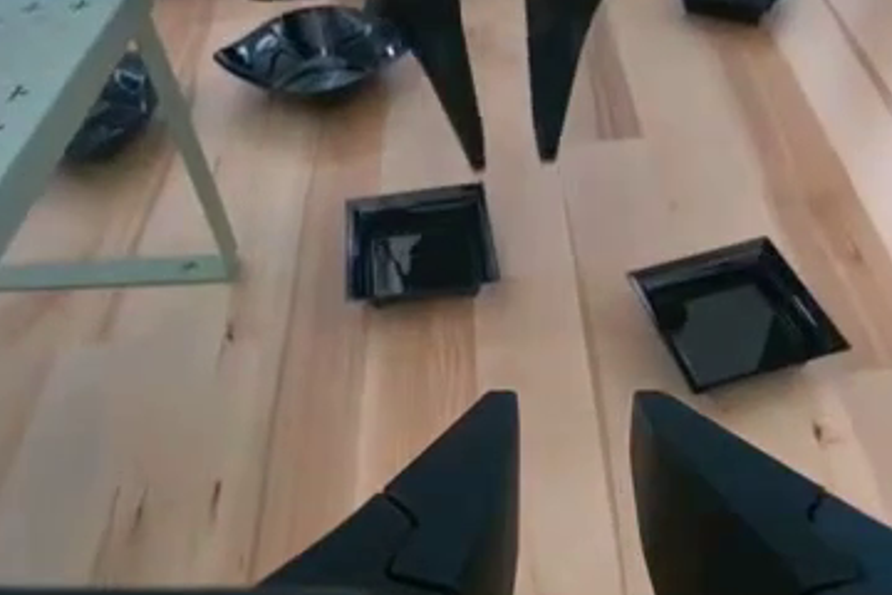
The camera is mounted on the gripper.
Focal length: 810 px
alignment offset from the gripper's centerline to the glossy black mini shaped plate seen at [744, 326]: Right: 0.081 metres / down: 0.062 metres.
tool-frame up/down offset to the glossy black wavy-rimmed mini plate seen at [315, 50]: Up: 0.030 metres.
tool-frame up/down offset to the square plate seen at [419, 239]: Down: 0.042 metres.
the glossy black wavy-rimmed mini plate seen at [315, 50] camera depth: 0.445 metres.
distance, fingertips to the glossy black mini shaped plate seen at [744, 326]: 0.216 metres.
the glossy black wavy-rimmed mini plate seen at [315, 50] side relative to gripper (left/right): Left.
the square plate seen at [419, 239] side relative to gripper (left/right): Left.
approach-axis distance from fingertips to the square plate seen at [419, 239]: 0.242 metres.
